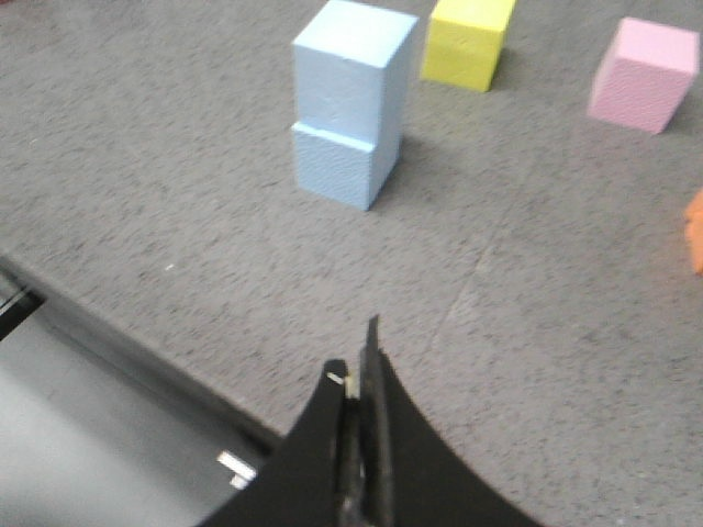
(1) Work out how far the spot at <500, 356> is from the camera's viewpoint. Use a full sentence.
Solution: In camera coordinates, the spot at <500, 356> has a depth of 333 millimetres.
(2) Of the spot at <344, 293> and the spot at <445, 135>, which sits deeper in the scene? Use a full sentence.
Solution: Of the spot at <344, 293> and the spot at <445, 135>, the more remote from the camera is the spot at <445, 135>.
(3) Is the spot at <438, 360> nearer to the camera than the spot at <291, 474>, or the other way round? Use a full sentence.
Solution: Between the spot at <291, 474> and the spot at <438, 360>, the one more in the foreground is the spot at <291, 474>.
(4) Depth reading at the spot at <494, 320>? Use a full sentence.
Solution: The range from the camera to the spot at <494, 320> is 348 millimetres.
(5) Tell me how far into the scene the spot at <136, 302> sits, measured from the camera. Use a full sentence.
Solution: The distance from the camera to the spot at <136, 302> is 352 millimetres.
